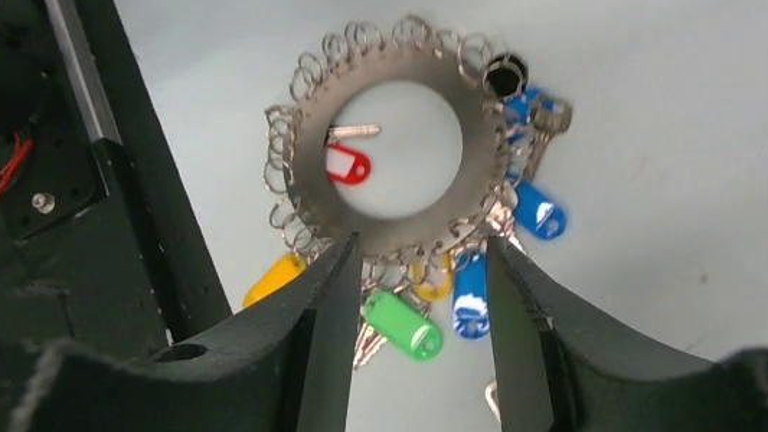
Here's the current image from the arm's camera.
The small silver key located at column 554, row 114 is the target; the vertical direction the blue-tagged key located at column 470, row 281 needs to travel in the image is up.
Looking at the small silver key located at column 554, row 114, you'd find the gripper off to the left in this shot.
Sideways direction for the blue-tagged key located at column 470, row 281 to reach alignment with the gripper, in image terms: left.
